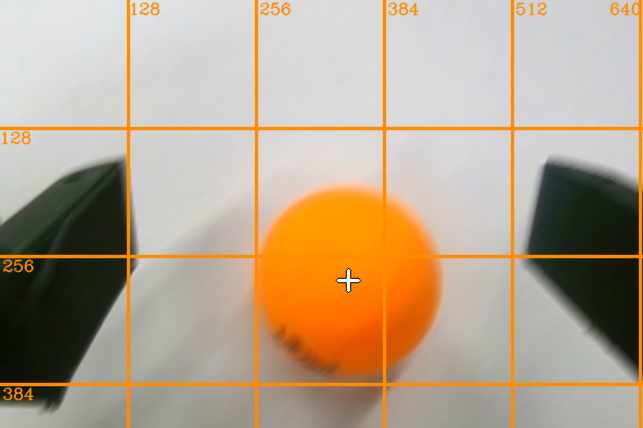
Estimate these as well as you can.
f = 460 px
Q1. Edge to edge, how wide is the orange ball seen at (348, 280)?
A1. 3.8 cm

